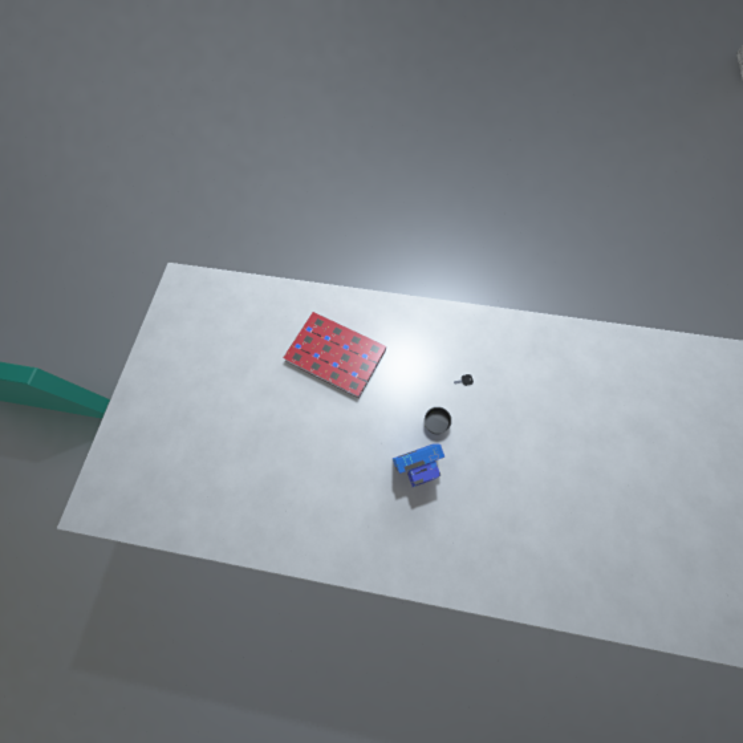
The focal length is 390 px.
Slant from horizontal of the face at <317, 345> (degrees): 0°
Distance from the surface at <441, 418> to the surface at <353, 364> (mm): 233 millimeters
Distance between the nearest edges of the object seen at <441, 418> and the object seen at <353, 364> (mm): 150 millimeters
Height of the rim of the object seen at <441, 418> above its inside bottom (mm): 24 millimeters
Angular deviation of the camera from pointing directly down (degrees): 21°
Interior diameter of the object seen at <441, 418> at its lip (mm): 57 millimeters
